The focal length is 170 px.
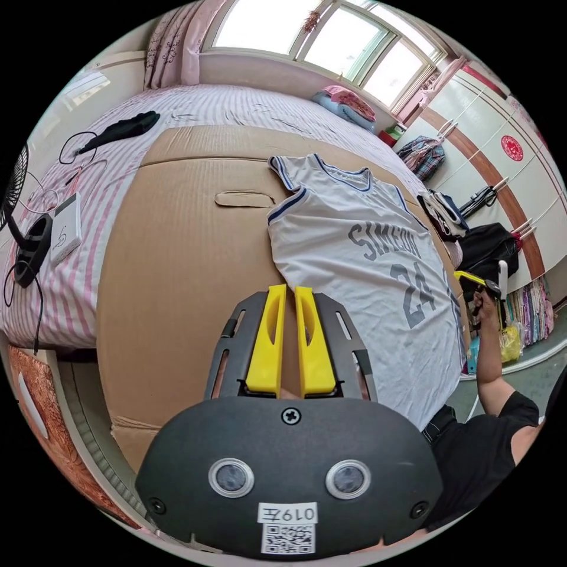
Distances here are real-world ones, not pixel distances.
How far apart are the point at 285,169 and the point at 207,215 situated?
19.6 cm

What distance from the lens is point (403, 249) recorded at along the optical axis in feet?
1.11

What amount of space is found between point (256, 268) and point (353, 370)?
0.17 meters

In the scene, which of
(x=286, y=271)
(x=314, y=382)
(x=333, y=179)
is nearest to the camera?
(x=314, y=382)

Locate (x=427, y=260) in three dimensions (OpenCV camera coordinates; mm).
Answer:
(419, -79, 380)

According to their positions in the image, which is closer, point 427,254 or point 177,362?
point 177,362

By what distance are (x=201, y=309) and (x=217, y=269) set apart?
52 millimetres

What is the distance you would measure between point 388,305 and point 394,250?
149mm

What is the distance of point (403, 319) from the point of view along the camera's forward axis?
0.849ft

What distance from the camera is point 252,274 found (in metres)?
0.21

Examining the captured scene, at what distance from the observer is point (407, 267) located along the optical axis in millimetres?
320

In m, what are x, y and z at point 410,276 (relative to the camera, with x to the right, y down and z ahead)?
(0.283, -0.024, 0.312)

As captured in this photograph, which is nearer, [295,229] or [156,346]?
[156,346]

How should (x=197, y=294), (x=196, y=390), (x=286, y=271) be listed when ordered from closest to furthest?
(x=196, y=390), (x=197, y=294), (x=286, y=271)

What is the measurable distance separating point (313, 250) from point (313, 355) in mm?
192

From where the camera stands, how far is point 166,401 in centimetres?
12.2

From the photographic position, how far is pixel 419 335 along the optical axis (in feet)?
0.86

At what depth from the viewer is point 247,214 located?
23.9 cm

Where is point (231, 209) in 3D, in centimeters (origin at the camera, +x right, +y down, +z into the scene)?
(-8.3, -11.9, 23.2)

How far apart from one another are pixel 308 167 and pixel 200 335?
41.1cm

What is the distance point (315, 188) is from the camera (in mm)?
317

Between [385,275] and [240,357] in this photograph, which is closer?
[240,357]

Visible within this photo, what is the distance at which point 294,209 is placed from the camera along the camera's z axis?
0.23 m
